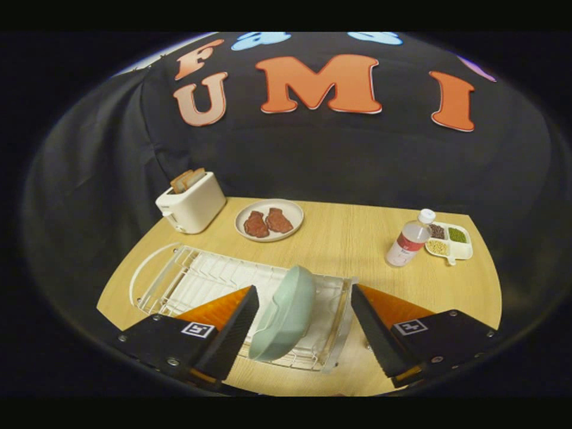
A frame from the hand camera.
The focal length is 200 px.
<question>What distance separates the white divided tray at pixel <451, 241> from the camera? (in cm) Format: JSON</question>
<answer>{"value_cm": 37.5}</answer>
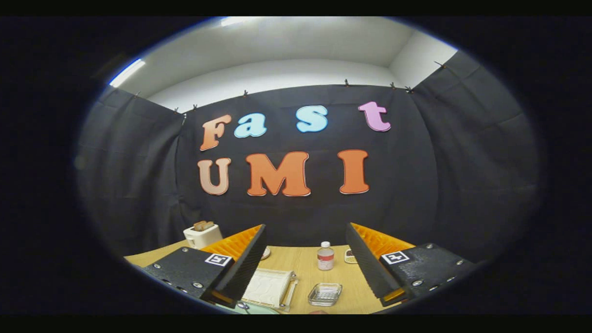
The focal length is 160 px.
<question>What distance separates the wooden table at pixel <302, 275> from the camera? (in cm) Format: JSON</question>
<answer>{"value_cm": 51.6}</answer>
